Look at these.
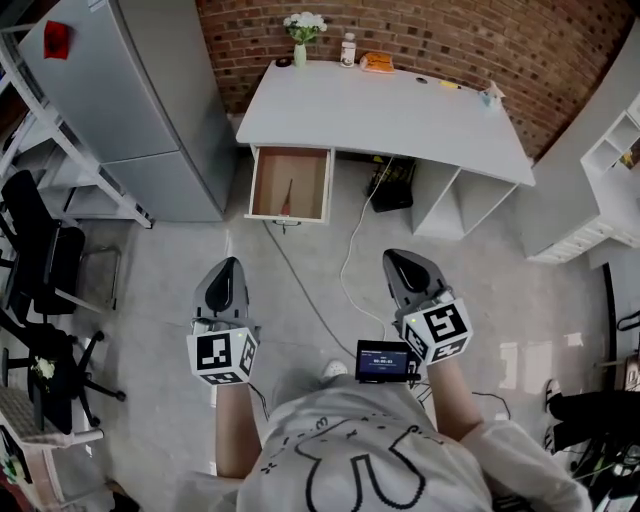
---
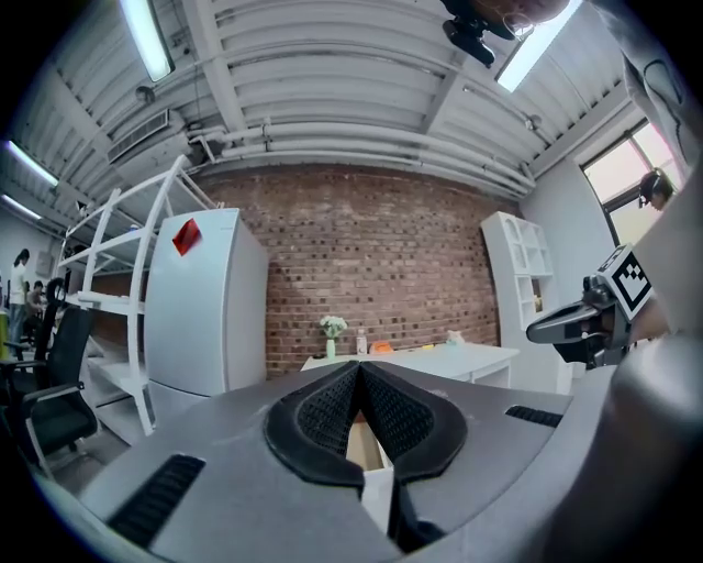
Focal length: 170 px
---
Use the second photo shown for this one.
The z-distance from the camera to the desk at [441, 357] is 0.88 meters.
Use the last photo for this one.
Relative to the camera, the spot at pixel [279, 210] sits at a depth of 1.29 meters.
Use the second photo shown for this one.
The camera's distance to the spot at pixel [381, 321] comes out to 1.23 meters.
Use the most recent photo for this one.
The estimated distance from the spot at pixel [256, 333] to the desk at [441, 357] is 1.11 meters.
